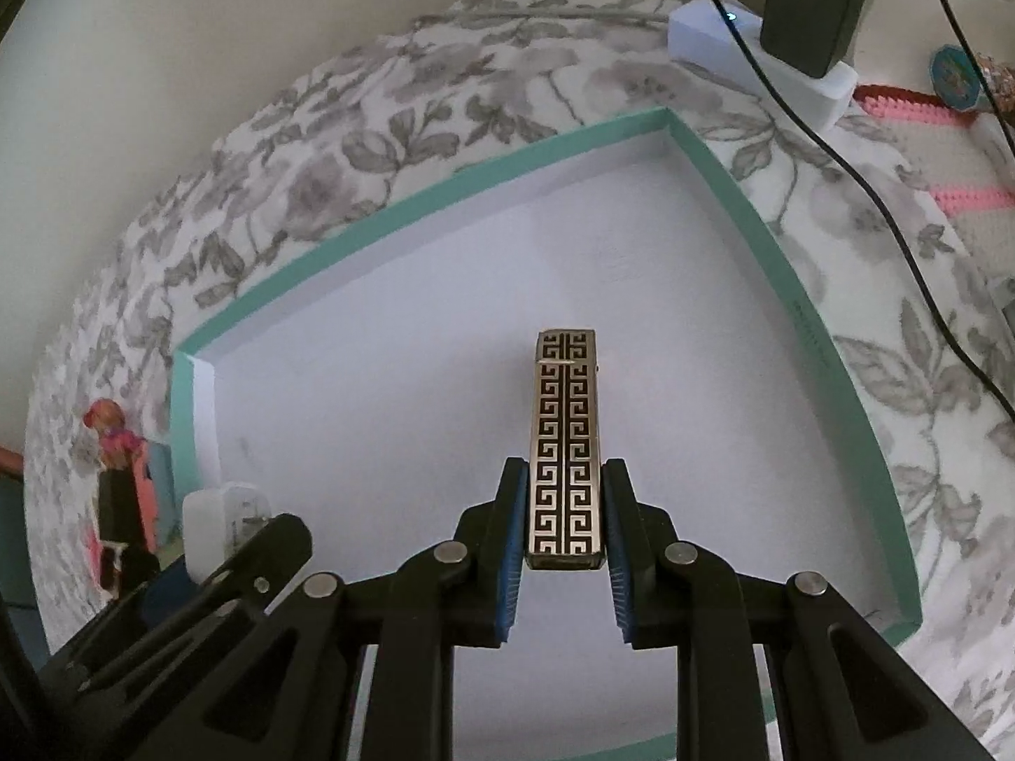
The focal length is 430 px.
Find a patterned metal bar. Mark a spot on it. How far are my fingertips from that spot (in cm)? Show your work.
Where the fingertips would meet: at (562, 476), depth ≈ 12.9 cm
Patterned metal bar: at (565, 523), depth ≈ 10.1 cm
Forward = object depth − fingertip depth = 10.1 − 12.9 = -2.8 cm
Right of the fingertips ≈ 0.0 cm
Down from the fingertips ≈ 0.4 cm
Straight-line distance = √(forward² + right² + down²) = √((-2.8)² + 0.0² + 0.4²) = 2.8 cm
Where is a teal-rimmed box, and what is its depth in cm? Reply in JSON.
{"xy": [857, 444], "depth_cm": 12.0}
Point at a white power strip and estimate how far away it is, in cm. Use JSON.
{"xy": [701, 39], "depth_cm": 19.2}
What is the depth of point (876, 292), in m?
0.15
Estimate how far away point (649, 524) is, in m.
0.09
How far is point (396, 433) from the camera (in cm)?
16.7
